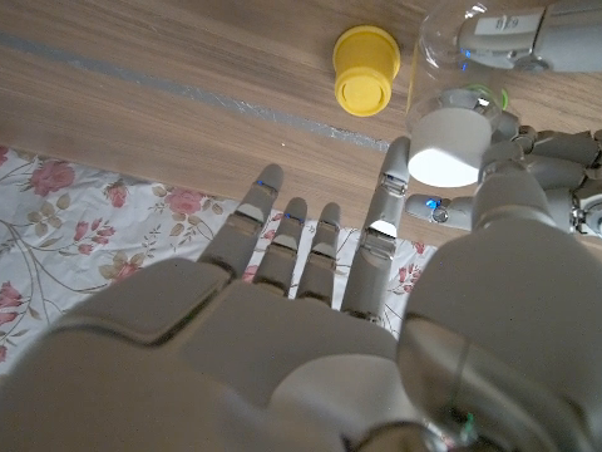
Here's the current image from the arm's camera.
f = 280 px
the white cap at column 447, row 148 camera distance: 13 cm
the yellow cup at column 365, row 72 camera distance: 20 cm
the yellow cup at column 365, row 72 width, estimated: 5 cm
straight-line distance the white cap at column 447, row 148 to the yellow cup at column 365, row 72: 11 cm
